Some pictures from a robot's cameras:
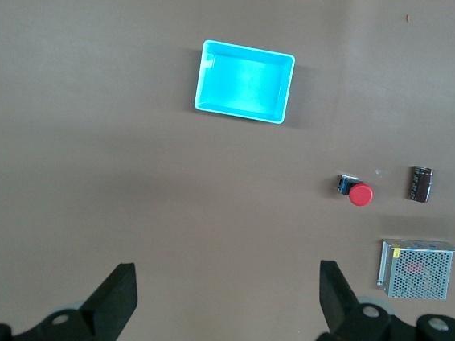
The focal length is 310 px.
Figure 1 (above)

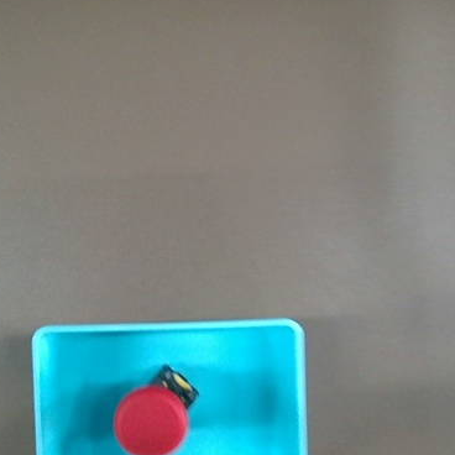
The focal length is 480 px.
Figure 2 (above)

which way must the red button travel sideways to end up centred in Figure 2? right
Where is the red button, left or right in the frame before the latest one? right
